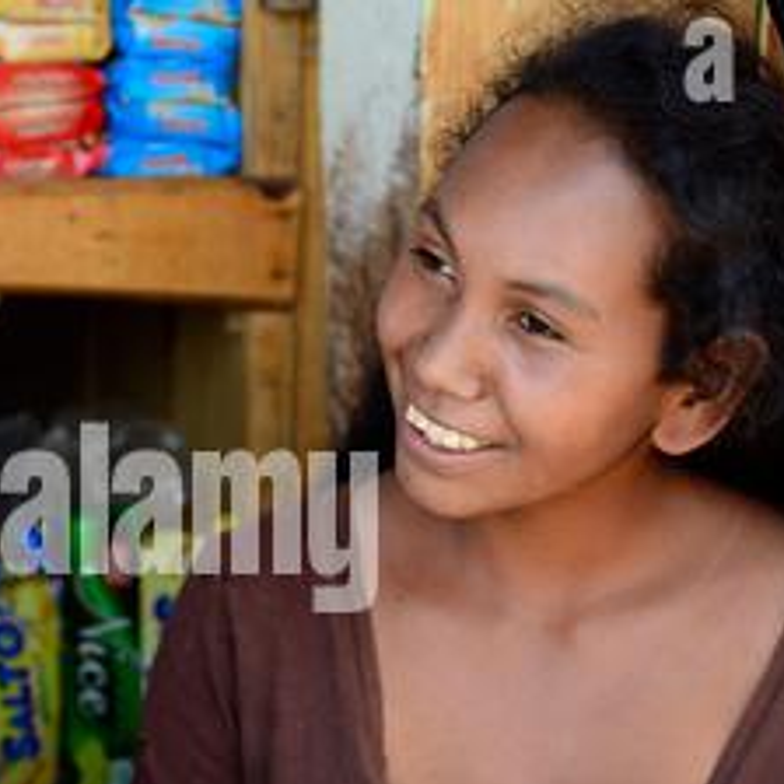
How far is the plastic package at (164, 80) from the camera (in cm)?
312.1
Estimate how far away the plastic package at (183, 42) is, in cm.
311.5
